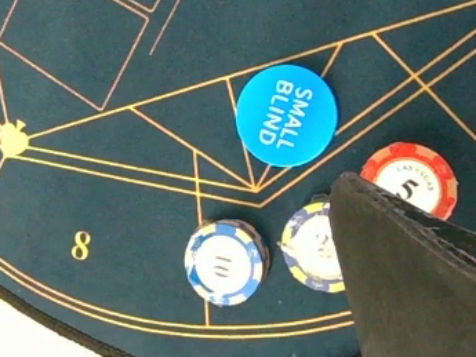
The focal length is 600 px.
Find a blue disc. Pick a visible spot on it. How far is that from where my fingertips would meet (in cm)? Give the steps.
Where the fingertips would meet: at (158, 186), depth ≈ 14.9 cm
Blue disc: at (287, 112), depth ≈ 29.2 cm
Forward = object depth - fingertip depth = 29.2 - 14.9 = 14.3 cm
Right of the fingertips ≈ 6.2 cm
Down from the fingertips ≈ -1.9 cm
Distance = √(forward² + right² + down²) = √(14.3² + 6.2² + (-1.9)²) = 15.7 cm
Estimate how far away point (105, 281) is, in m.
0.339
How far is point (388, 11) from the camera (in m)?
0.279
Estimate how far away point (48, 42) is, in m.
0.360
